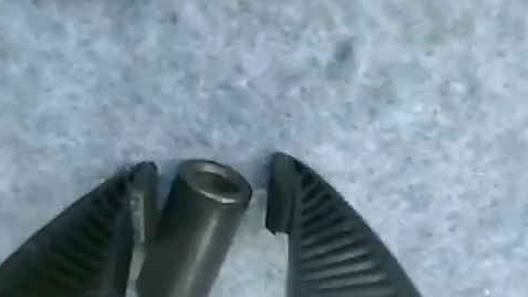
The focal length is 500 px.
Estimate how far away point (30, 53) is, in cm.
10.8
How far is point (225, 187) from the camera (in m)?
0.112
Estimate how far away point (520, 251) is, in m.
0.131
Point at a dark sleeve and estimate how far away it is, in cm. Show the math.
Location: (191, 246)
Opposite edges: (155, 223), (226, 254)
Size in pixels = sqrt((226 - 155)^2 + (254 - 223)^2) = 77 px
Actual size ≈ 1.7 cm
Depth = focal length * actual size / size in pixels = 500 * 1.7 / 77 = 11.0 cm
